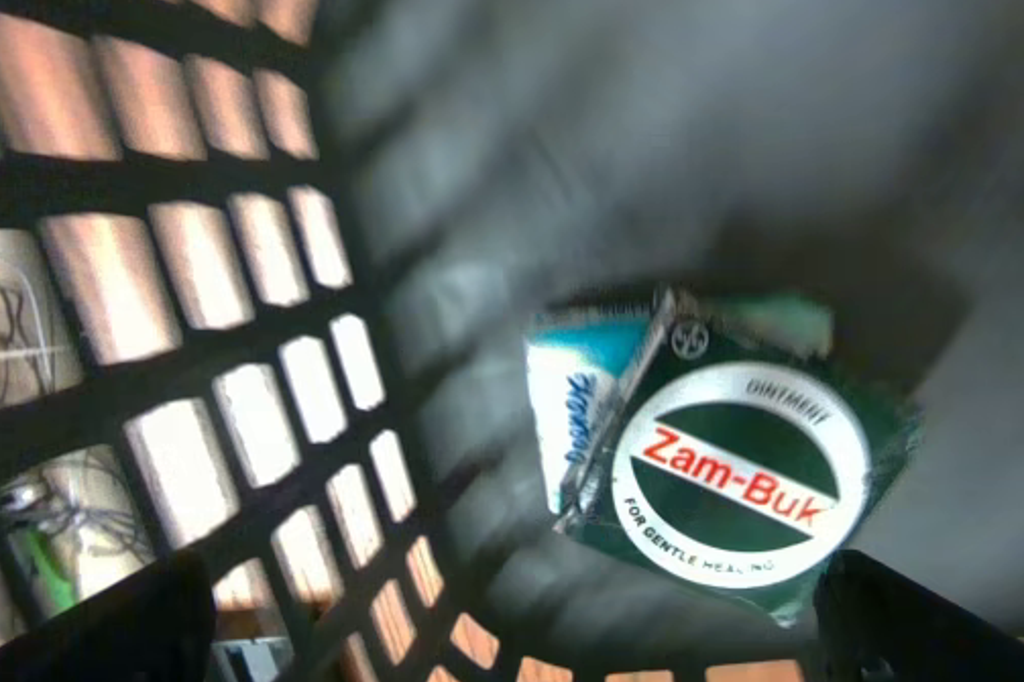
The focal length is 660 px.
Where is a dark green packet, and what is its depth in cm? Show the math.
Pixel: (754, 448)
Edges: (613, 407), (854, 526)
Span in the image = √((854 − 613)² + (526 − 407)²) = 269 px
Actual span ≈ 6.1 cm
Distance = focal length × actual span ÷ span in the image = 660 × 6.1 ÷ 269 = 15.0 cm
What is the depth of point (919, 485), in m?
0.191
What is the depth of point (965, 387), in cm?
18.2
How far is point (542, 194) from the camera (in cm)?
18.8
